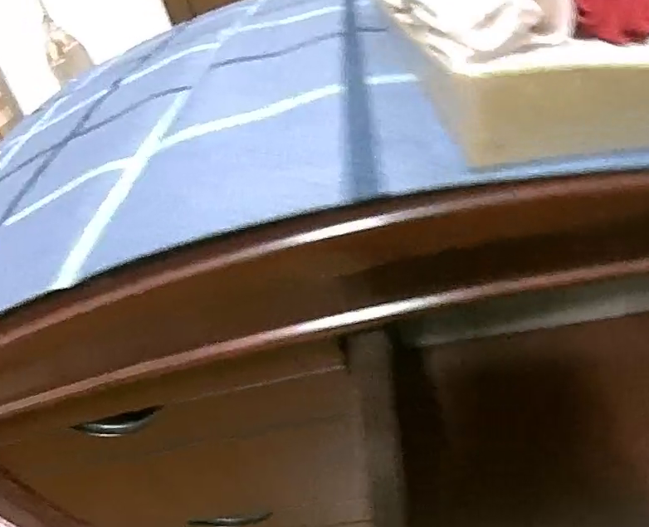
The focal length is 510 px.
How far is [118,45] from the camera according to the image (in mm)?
1145

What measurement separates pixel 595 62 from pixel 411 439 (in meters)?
0.196

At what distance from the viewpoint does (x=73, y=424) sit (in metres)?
0.290

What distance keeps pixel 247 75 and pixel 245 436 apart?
21.9 cm

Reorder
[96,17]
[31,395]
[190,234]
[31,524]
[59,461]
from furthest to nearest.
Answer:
[96,17] → [31,524] → [59,461] → [31,395] → [190,234]

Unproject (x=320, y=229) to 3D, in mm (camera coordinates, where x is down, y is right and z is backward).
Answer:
(-10, -1, -145)

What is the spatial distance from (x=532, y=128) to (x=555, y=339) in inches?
6.82

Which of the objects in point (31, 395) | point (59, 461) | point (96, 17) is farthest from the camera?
point (96, 17)

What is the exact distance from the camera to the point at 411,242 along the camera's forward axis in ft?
0.486

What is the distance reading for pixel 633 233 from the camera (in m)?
0.147

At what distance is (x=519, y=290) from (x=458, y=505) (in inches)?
4.26

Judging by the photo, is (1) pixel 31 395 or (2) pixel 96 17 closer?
(1) pixel 31 395

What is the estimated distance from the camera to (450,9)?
190mm

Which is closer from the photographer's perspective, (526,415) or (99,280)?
(99,280)

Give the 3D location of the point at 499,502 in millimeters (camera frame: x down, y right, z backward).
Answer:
(108, 80, -203)

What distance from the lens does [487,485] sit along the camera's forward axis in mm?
211

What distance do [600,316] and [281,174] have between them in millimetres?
205

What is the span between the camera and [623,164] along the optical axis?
0.130 meters

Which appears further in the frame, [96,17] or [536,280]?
[96,17]

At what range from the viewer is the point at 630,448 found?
0.662 ft

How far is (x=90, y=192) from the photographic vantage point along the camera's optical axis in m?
0.225

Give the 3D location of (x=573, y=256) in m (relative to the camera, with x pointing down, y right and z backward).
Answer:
(-0.006, 0.084, -0.159)

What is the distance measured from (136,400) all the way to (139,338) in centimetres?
11.1
